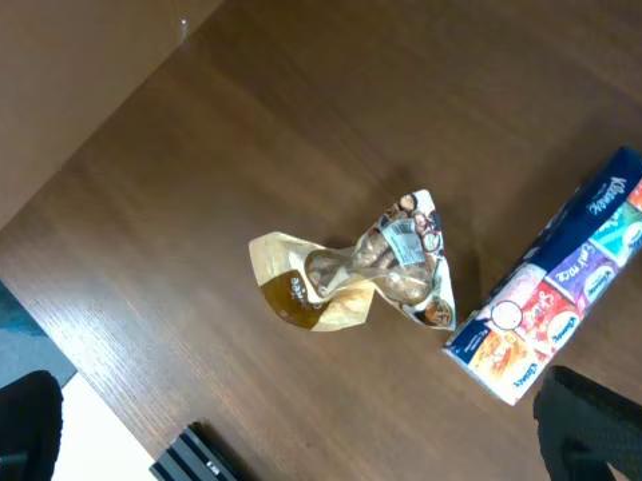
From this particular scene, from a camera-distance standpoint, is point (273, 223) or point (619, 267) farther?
point (273, 223)

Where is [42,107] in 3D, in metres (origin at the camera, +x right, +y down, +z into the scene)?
(-0.316, -0.151, 0.488)

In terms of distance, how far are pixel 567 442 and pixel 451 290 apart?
0.371 meters

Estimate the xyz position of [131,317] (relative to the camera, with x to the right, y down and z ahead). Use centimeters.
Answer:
(-22.3, 9.1, 51.0)

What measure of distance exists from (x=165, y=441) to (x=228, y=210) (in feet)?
0.883

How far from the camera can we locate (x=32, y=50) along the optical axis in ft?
1.436

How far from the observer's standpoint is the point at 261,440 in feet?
1.514

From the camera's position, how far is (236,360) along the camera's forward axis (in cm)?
48.3

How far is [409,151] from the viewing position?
0.510 metres

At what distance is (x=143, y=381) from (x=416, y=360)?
12.07 inches

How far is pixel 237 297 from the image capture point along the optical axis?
499mm

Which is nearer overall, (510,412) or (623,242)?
(510,412)

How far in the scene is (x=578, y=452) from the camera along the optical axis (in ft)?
0.238

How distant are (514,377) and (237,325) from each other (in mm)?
427

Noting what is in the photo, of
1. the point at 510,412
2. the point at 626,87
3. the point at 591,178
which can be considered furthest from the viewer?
the point at 626,87

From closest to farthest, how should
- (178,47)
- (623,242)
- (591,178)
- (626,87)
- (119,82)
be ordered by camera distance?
(623,242) → (591,178) → (626,87) → (119,82) → (178,47)

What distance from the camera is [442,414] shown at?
44.4cm

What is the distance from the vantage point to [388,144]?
51.5cm

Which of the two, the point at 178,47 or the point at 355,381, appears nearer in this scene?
the point at 355,381

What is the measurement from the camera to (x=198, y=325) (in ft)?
1.632

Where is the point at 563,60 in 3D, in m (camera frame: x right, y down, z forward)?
(0.287, -0.212, 0.510)

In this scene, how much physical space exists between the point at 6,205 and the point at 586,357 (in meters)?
0.691

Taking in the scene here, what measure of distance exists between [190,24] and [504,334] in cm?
53.6
